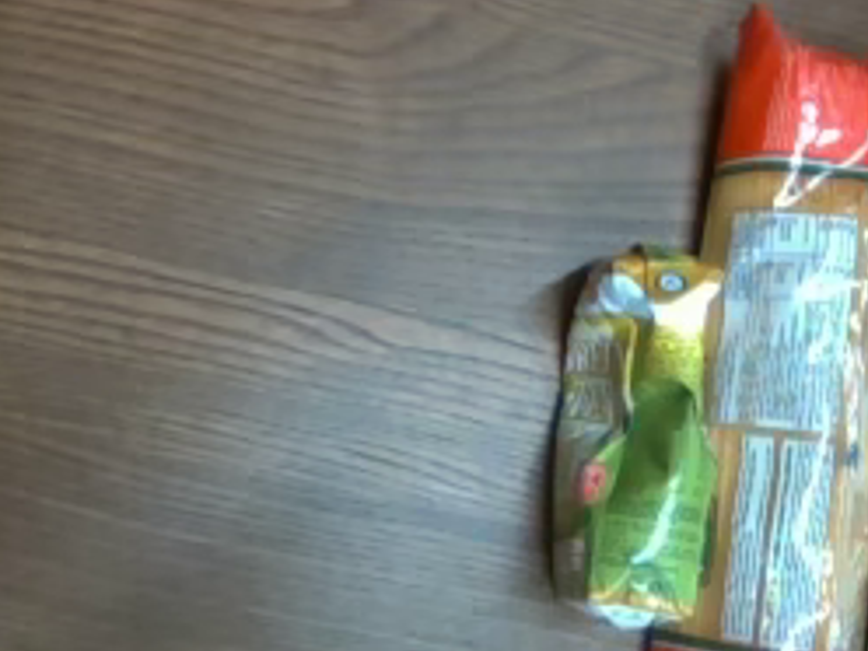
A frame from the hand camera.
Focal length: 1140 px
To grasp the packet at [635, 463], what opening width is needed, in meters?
0.052
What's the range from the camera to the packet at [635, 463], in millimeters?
389
